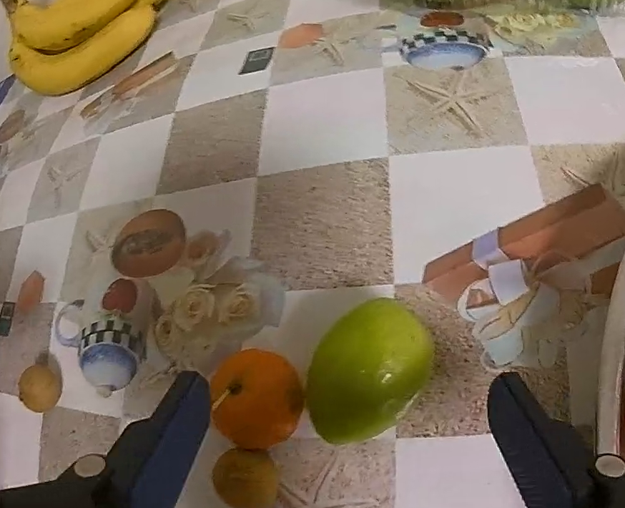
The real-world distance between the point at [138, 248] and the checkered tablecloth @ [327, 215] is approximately 0.109 meters.
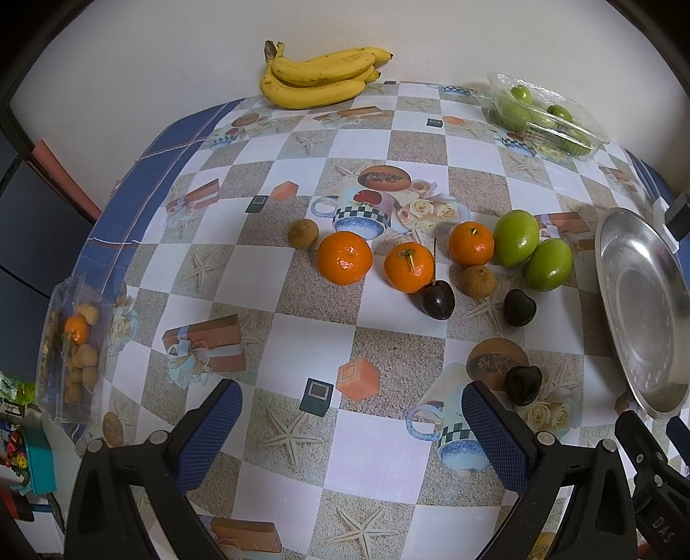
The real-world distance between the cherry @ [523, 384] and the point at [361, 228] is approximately 0.182 meters.
